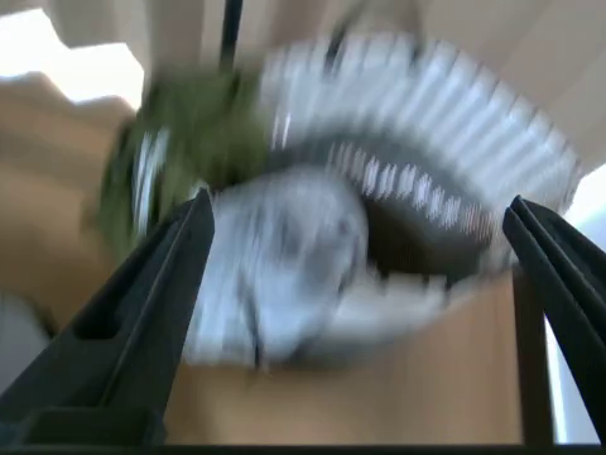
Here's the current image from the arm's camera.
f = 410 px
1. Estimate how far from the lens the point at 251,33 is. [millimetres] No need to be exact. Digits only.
773
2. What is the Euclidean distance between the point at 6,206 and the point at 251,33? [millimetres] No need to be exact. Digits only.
531
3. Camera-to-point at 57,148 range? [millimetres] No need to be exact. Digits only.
822
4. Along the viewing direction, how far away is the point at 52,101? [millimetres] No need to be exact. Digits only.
861
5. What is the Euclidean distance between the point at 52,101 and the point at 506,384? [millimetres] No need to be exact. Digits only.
1113
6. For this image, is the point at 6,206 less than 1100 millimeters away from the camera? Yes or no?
Yes.
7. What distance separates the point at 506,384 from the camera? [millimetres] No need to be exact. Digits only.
852
